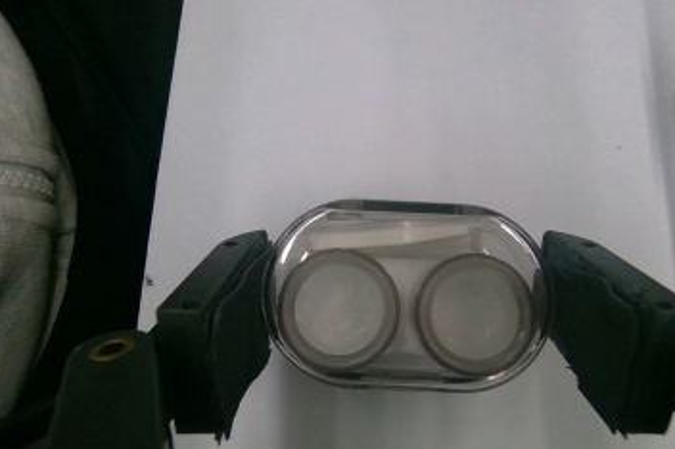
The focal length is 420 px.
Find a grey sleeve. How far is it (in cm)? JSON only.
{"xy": [10, 221], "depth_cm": 14.4}
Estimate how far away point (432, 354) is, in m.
0.074
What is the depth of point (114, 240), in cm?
19.6
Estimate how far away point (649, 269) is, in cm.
13.2
